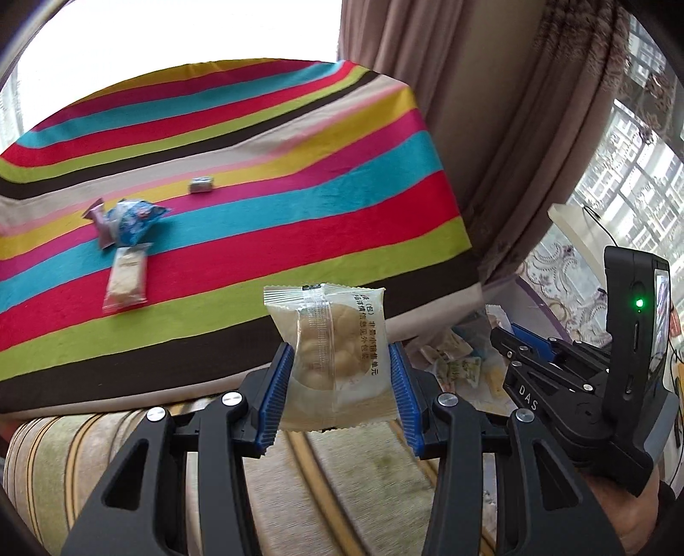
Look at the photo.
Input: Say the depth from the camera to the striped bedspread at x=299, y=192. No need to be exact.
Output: approx. 35 cm
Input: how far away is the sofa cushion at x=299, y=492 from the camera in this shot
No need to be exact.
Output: approx. 11 cm
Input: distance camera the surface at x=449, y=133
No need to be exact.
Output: approx. 60 cm
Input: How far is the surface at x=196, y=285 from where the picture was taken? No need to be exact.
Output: approx. 23 cm
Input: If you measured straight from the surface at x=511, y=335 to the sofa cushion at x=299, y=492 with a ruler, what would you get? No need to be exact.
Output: approx. 19 cm
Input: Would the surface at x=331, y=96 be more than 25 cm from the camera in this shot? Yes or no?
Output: yes
